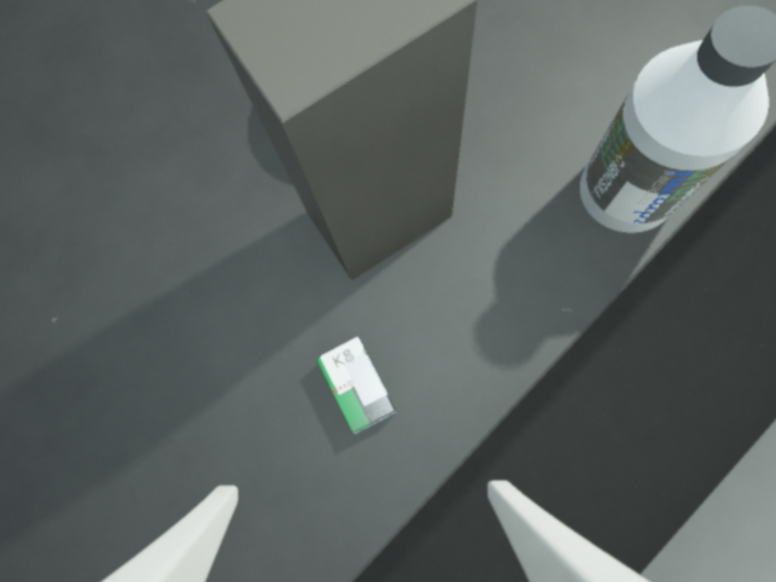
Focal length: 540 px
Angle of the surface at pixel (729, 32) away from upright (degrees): 90 deg
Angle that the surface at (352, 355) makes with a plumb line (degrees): 90 deg
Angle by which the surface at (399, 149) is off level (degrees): 90 deg
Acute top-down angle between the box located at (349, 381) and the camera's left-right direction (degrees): 62 deg
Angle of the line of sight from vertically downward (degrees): 17 deg
